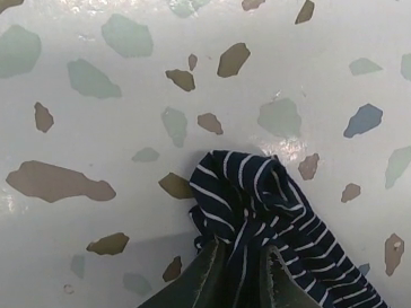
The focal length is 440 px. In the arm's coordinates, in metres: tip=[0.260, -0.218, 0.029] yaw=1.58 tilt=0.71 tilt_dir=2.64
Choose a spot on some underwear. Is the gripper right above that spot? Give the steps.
Underwear: pixel (277, 217)
Spot straight below the gripper: (242, 254)
Error right in the picture ~ 0.014 m
Error up in the picture ~ 0.011 m
Picture right, in the arm's axes = (cos(yaw), sin(yaw)) = (cos(1.58), sin(1.58)) = (-0.009, 1.000)
Picture up, in the arm's axes = (-sin(yaw), cos(yaw)) = (-1.000, -0.009)
Move = error right * picture right + error up * picture up = 0.014 * (-0.009, 1.000) + 0.011 * (-1.000, -0.009) = (-0.011, 0.014) m
New position = tip + move = (0.260, -0.218) + (-0.011, 0.014) = (0.249, -0.204) m
Length of the move = sqrt((-0.011)**2 + 0.014**2) = 0.018 m
Lined up (within 0.02 m)? 0.018 < 0.02, so yes
